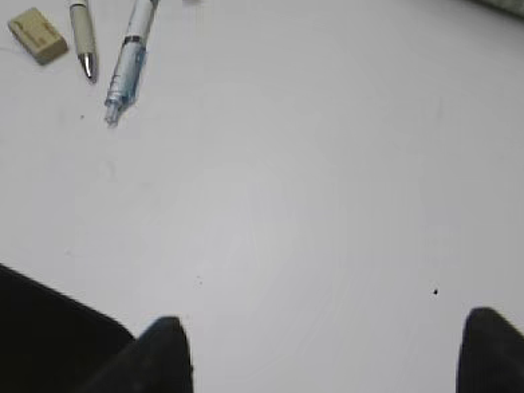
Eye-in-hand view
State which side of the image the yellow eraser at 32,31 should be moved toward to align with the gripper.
right
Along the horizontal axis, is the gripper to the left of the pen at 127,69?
no
